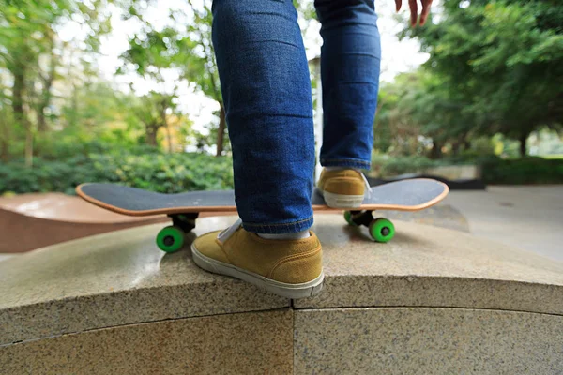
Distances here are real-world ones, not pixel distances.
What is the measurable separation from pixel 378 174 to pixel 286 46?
13.4m

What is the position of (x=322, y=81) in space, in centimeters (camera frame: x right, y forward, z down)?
(17, 114, -43)

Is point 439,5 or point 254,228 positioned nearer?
point 254,228

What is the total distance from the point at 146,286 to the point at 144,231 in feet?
3.20

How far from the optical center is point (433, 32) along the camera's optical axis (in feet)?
21.9

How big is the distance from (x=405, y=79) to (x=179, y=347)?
16.0 metres

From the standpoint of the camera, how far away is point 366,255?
3.52 feet

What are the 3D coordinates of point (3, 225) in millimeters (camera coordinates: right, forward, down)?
(-2692, 2707, 368)

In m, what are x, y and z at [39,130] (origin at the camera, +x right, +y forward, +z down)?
(-5.77, 6.69, -1.36)

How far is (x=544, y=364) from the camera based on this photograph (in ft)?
2.98

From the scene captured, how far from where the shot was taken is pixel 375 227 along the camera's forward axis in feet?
4.21

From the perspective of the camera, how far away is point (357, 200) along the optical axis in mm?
1118

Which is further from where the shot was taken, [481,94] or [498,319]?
[481,94]

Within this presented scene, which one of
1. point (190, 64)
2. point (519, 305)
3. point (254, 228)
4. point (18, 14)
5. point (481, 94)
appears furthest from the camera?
point (481, 94)

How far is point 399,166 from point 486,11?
8.61 metres

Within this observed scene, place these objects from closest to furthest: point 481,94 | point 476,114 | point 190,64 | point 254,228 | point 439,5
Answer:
point 254,228 < point 190,64 < point 439,5 < point 481,94 < point 476,114

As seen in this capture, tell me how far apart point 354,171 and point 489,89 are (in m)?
8.24

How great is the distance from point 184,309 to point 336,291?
18.3 inches

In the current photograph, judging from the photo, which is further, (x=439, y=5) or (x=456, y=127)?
(x=456, y=127)

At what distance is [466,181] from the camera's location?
8.05 metres

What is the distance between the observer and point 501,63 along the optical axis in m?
5.68

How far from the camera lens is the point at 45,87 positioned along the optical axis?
6.91 meters

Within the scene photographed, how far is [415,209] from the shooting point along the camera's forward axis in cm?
122
